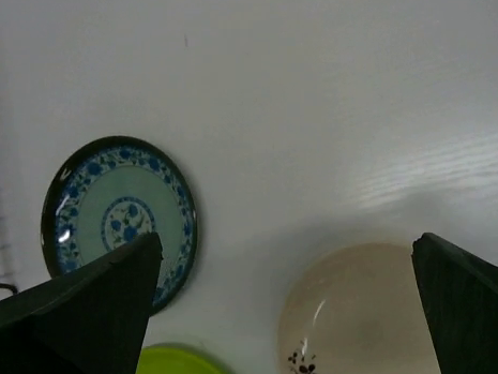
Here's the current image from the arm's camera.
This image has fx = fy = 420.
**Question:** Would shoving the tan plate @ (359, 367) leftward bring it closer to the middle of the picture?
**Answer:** Yes.

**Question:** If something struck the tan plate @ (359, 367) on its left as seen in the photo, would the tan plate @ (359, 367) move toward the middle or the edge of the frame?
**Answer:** The edge.

